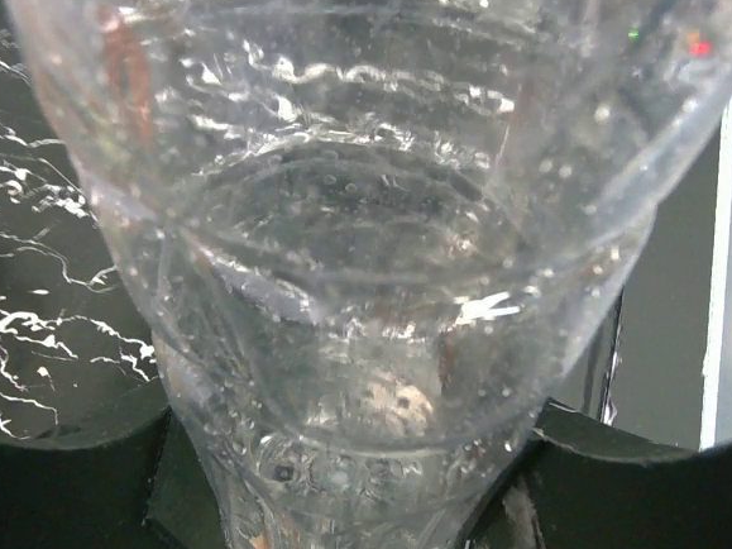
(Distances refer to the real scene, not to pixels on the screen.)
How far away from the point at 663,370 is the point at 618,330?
3.6 centimetres

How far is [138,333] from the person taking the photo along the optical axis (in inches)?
13.31

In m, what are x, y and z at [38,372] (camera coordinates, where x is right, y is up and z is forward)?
(-0.223, -0.067, 0.327)

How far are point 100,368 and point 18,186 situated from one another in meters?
0.173

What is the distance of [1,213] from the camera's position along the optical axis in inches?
14.71

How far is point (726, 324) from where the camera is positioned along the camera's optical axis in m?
0.340

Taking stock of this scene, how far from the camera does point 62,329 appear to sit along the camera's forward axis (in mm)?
339

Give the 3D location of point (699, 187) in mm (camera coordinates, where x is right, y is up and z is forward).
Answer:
(255, 66, 378)

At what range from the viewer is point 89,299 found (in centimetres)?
34.7

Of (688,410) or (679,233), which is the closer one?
(688,410)

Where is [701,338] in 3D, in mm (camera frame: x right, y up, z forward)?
(227, -43, 333)

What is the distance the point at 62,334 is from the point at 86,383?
0.137 ft

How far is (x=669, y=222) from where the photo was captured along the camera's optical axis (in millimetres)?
367

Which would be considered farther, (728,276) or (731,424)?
(728,276)

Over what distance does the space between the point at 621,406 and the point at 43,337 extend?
0.392 metres

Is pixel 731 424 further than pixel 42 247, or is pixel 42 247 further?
pixel 42 247

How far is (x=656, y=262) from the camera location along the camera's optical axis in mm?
355

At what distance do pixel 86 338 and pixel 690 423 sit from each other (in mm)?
404

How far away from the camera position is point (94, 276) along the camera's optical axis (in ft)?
1.160

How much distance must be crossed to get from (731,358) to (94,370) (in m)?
0.429

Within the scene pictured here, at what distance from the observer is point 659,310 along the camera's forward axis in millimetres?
341
